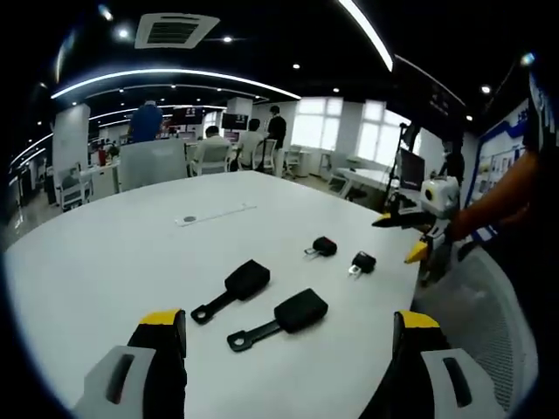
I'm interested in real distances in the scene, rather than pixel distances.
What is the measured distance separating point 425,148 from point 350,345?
151.67 inches

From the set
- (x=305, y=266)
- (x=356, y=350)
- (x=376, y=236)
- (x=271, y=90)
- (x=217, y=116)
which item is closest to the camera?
(x=356, y=350)

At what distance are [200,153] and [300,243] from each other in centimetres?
208.4

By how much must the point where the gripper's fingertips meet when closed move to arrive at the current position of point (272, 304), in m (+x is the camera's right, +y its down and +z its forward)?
(-0.030, 0.078, 0.170)

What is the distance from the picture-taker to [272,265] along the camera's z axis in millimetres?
378

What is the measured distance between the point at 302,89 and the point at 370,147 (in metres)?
2.362

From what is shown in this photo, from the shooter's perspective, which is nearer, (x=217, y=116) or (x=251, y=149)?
(x=251, y=149)

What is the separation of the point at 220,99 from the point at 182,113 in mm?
2805

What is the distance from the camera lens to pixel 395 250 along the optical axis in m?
0.486

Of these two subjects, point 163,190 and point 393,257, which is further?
point 163,190

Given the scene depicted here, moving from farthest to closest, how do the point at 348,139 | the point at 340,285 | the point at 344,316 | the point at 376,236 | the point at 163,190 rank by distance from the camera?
the point at 348,139 > the point at 163,190 > the point at 376,236 > the point at 340,285 > the point at 344,316

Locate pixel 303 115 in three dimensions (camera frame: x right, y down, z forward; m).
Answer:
(0.418, -2.857, 4.356)

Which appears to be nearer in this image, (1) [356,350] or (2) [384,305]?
(1) [356,350]

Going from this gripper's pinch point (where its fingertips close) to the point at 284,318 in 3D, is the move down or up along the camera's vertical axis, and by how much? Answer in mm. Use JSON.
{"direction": "down", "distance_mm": 78}

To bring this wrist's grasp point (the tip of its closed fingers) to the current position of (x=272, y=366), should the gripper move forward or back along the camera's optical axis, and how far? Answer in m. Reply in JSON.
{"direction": "forward", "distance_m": 0.070}

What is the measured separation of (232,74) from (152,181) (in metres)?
3.943

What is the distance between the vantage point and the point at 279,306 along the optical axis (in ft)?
0.839

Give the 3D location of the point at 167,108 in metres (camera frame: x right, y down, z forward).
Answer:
(-3.757, -3.539, 4.024)

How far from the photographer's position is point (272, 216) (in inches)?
23.52

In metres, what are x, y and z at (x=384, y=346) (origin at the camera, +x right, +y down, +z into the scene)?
(0.153, 0.196, 0.214)

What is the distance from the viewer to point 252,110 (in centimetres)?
529.0

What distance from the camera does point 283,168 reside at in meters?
3.898

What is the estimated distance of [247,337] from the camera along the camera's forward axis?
21.7 centimetres

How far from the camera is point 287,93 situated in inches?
162.39

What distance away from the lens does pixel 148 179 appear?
2.747 ft

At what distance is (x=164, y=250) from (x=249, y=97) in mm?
6121

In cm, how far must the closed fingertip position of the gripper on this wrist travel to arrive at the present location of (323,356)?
16.3
